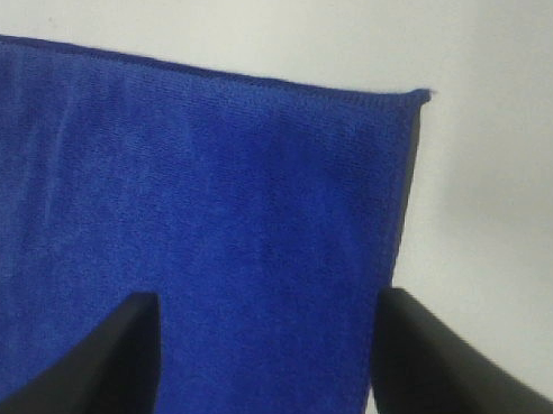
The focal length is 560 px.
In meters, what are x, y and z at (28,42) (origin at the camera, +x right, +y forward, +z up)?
(-0.133, 0.297, 0.089)

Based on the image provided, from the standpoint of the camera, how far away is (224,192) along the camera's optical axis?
0.244 meters

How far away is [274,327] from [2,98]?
207 millimetres

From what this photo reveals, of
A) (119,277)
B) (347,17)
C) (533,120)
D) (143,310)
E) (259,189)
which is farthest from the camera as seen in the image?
(119,277)

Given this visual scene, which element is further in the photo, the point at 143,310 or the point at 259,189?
the point at 259,189

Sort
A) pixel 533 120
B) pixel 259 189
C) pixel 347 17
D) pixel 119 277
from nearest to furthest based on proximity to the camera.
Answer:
pixel 533 120 < pixel 347 17 < pixel 259 189 < pixel 119 277

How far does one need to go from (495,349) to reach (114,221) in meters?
0.185

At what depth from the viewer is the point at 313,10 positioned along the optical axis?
0.685ft

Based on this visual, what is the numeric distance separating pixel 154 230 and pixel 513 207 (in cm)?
16.1

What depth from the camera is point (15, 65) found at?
306mm

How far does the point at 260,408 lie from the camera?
0.829 feet

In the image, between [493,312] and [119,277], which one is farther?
[119,277]

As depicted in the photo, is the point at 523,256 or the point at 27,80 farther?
the point at 27,80

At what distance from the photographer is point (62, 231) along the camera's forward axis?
12.14 inches

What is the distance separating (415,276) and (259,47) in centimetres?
10.8

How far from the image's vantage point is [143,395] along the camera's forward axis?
107 mm

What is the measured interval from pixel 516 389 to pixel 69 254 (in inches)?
10.63

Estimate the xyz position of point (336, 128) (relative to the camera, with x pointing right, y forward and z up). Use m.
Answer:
(0.022, 0.210, 0.029)

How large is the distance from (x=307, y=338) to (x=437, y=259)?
6.6 cm

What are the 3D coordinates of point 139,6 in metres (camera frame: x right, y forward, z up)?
(-0.062, 0.253, 0.092)

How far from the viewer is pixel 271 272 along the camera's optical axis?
9.37 inches

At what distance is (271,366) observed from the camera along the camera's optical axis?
24.6cm

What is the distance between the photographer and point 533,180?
0.180m
